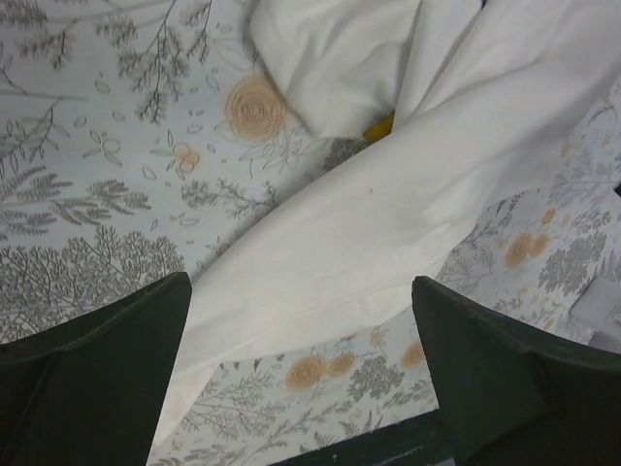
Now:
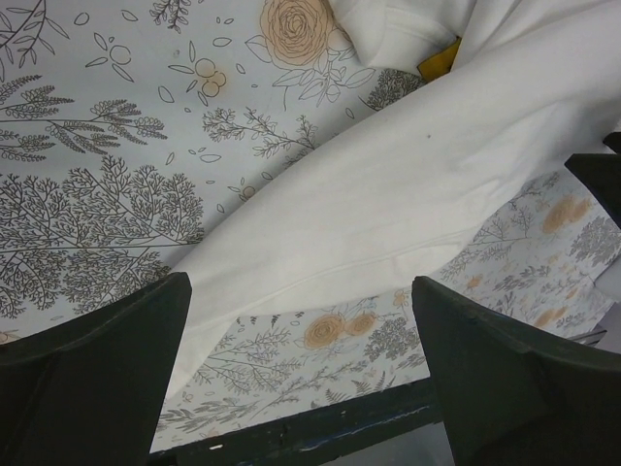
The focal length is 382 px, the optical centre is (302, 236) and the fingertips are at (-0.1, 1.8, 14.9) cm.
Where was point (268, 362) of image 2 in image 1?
[253, 406]
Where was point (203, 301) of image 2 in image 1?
[187, 349]
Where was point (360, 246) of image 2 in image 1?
[329, 290]
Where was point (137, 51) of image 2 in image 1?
[125, 142]
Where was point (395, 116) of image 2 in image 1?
[343, 174]
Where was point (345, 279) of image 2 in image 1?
[318, 321]
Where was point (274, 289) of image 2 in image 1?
[253, 334]
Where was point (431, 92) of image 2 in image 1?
[372, 153]
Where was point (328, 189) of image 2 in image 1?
[293, 242]
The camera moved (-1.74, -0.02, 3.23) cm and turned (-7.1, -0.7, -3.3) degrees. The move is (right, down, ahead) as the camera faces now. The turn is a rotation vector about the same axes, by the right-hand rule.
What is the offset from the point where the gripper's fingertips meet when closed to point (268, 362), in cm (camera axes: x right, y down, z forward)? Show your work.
In image 1: (253, 406)
Lens distortion: small
Without the rotation = (253, 406) rotated by (7.1, 0.7, 3.3) degrees = (252, 349)
Shift in x = 252 - 268 = -16 px
Pixels from centre = 252 - 302 = -50 px
Depth = (focal length * move right - pixels from centre * move ahead) / shift = (382 * (-1.74) - (-50) * 3.23) / (-16) = (-664.68 - (-161.5)) / (-16) = -503.18 / (-16) = 31.4 cm
Right of the camera = (x - centre x) * depth / focal length = (268 - 302) * 31.4 / 382 = -2.8 cm
Down from the camera = (y - centre y) * depth / focal length = (362 - 236) * 31.4 / 382 = 10.4 cm
From the fingertips = (right, down, depth) - fingertips = (-2.8, 10.4, 31.4) - (-0.1, 1.8, 14.9) = (-2.7, 8.6, 16.5) cm
Would the fingertips close on that exact spot? no
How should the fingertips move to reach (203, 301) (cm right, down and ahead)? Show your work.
In image 1: (187, 349)
Lens distortion: small
Without the rotation = (187, 349) rotated by (7.1, 0.7, 3.3) degrees = (190, 292)
Shift in x = 190 - 203 = -13 px
Pixels from centre = 190 - 302 = -112 px
Depth = (focal length * move right - pixels from centre * move ahead) / shift = (382 * (-1.74) - (-112) * 3.23) / (-13) = (-664.68 - (-361.76)) / (-13) = -302.92 / (-13) = 23.3 cm
Right of the camera = (x - centre x) * depth / focal length = (203 - 302) * 23.3 / 382 = -6.0 cm
Down from the camera = (y - centre y) * depth / focal length = (301 - 236) * 23.3 / 382 = 4.0 cm
From the fingertips = (right, down, depth) - fingertips = (-6.0, 4.0, 23.3) - (-0.1, 1.8, 14.9) = (-5.9, 2.2, 8.4) cm
Would the fingertips close on that exact spot? no
